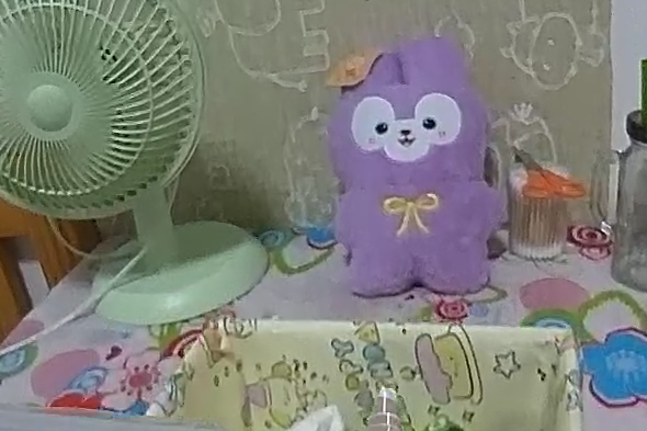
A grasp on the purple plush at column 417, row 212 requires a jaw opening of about twelve centimetres.
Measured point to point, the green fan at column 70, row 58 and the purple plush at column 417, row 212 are twenty-eight centimetres apart.
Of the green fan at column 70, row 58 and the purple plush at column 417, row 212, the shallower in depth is the green fan.
